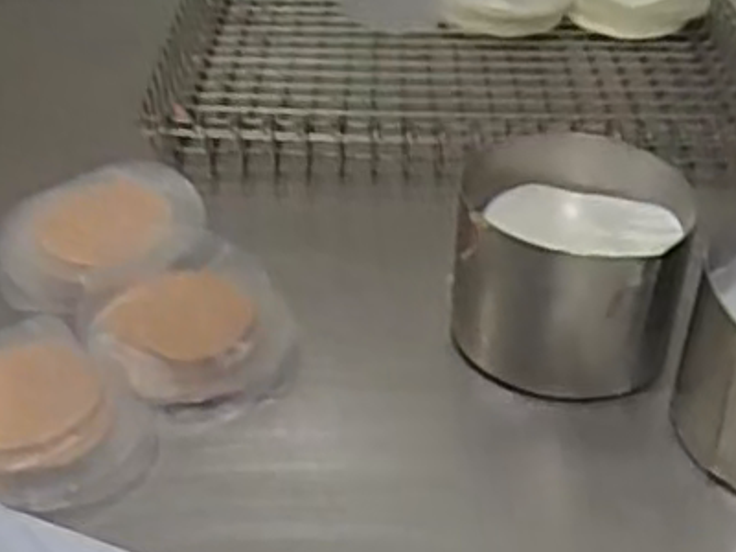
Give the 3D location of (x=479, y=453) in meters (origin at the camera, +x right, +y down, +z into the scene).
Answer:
(0.064, 0.102, 0.649)

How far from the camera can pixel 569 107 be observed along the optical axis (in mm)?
942

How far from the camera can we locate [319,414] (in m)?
0.683

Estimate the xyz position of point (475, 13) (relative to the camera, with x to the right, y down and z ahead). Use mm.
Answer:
(98, -239, 1032)

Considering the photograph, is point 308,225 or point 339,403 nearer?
point 339,403

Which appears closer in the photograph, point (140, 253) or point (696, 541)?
point (696, 541)

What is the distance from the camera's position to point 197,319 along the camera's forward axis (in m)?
0.686

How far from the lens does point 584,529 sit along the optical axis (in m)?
0.604

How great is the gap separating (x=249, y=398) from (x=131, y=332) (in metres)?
0.090

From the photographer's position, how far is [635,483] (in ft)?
2.059

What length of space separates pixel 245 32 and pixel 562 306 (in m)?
0.521

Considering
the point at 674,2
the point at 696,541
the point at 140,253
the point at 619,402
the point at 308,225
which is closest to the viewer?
the point at 696,541

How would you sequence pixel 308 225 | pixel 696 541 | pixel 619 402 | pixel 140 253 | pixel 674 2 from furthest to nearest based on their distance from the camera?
pixel 674 2 > pixel 308 225 > pixel 140 253 > pixel 619 402 > pixel 696 541

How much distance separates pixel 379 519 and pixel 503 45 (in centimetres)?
57.6

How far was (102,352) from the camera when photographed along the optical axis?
68.7 centimetres

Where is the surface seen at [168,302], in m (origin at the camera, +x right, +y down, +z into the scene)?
(-0.122, 0.016, 0.705)

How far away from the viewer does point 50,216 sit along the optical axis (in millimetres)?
767

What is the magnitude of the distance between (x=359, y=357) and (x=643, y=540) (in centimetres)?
21.7

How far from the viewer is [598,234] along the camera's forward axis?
68.1 centimetres

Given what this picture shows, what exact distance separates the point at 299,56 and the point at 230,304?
0.389 meters

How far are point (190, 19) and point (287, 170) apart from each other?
288mm

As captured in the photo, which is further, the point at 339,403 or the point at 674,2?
the point at 674,2

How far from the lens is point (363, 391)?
70.2 cm
